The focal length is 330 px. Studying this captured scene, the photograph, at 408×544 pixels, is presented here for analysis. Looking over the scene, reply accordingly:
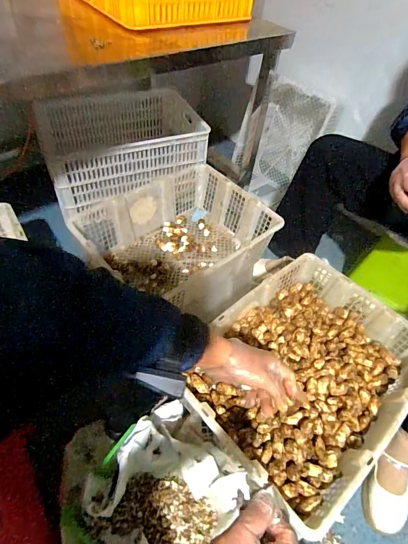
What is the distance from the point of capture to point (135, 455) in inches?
26.40

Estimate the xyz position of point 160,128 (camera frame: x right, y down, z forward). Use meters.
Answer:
(-0.195, -0.643, 1.468)

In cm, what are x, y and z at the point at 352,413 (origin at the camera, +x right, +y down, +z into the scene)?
(28.3, 27.1, 62.5)

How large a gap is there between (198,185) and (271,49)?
433 mm

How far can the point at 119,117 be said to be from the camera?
1.38 metres

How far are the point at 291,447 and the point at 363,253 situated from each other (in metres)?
0.68

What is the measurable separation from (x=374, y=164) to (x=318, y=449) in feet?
2.36

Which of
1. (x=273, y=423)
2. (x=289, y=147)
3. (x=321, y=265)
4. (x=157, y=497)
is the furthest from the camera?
(x=289, y=147)

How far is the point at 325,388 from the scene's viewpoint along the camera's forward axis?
63.7 cm

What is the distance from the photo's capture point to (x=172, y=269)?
949 millimetres

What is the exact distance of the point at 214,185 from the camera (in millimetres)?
1024

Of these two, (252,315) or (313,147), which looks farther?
(313,147)

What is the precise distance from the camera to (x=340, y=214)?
99.8 centimetres

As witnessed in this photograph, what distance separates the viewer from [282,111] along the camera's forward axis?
4.619ft

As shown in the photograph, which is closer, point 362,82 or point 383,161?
point 383,161

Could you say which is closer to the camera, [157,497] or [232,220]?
[157,497]

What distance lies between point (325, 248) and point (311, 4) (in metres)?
0.86

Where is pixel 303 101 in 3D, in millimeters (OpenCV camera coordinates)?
(403, -690, 1323)

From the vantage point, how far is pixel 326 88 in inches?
50.43

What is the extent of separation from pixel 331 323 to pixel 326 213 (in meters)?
0.39

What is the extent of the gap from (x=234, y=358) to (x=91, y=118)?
1289 mm

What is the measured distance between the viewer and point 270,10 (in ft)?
3.91

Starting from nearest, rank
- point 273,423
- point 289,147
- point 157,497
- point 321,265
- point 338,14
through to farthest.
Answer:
point 273,423, point 157,497, point 321,265, point 338,14, point 289,147
